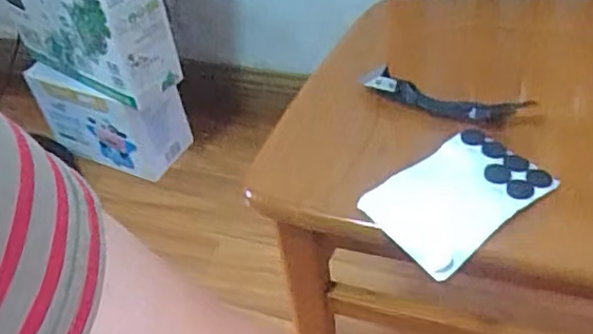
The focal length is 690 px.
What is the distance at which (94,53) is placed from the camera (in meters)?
1.149

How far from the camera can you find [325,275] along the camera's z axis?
723 mm

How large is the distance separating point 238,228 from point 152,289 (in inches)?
36.56

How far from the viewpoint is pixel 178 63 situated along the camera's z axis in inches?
48.37

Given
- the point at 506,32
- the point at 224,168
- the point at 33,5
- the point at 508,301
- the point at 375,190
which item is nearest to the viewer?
the point at 375,190

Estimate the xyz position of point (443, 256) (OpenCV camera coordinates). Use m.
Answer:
(0.119, 0.072, 0.560)

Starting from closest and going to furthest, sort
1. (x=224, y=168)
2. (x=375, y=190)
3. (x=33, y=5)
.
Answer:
(x=375, y=190)
(x=33, y=5)
(x=224, y=168)

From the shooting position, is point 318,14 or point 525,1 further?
point 318,14

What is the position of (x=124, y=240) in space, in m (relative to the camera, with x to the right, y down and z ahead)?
(-0.074, 0.032, 0.296)

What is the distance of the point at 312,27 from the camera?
1273mm

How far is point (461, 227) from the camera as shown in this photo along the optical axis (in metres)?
0.566

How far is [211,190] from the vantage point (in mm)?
1294

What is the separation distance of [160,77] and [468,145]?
0.687 meters

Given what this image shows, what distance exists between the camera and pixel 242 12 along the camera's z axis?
1.329m

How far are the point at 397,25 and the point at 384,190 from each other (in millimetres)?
278

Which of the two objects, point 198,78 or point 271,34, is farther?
point 198,78

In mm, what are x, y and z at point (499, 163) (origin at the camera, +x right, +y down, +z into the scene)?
(177, -3, 602)

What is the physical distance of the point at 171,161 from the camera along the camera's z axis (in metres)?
1.358

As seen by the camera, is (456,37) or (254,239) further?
(254,239)

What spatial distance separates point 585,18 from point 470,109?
0.741 ft

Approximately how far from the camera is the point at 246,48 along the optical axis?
4.504 ft

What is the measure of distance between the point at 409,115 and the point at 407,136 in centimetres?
2.2

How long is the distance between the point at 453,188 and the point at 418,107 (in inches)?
4.82
